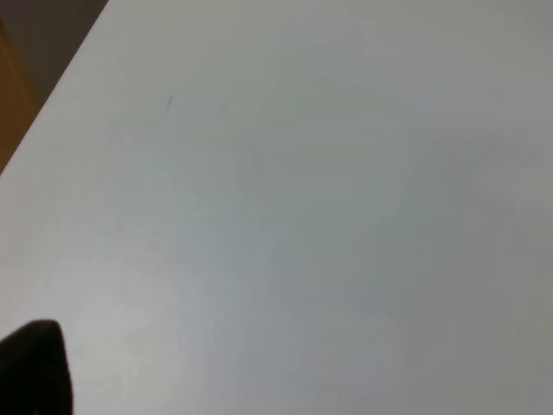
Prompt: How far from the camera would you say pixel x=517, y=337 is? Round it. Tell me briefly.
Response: Close to 0.37 m.

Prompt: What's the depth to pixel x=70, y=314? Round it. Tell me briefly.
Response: Roughly 0.37 m.

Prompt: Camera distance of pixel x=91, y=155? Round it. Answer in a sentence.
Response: The camera is 0.43 m from pixel x=91, y=155.

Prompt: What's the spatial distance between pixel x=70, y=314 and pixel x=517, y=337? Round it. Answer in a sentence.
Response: The distance is about 0.26 m.

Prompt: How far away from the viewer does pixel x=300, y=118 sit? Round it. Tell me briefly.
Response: About 0.45 m.

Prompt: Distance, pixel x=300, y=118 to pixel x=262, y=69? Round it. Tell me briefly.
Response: Approximately 0.05 m.

